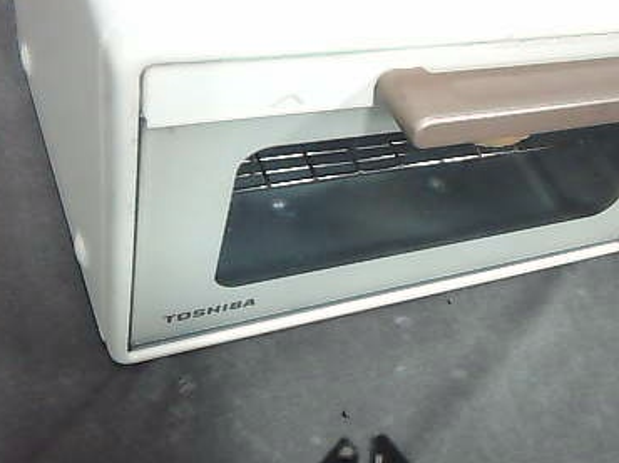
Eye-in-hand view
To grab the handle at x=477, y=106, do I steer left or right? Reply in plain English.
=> From the hand's current position, the handle at x=477, y=106 is to the right.
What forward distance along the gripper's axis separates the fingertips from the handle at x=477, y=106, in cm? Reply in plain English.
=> Only counting the approach direction, the handle at x=477, y=106 is forward of the fingertip plane by 13.0 cm.
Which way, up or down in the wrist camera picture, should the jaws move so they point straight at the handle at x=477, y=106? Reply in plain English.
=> To point right at the handle at x=477, y=106, the image-frame shift for the gripper is up.
